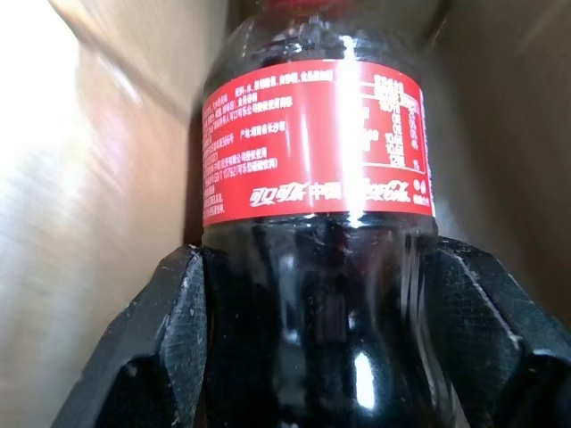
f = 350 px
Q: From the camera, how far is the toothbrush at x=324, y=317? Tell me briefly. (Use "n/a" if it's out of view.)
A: n/a
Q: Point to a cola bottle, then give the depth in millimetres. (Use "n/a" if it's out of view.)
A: x=316, y=205, 75 mm
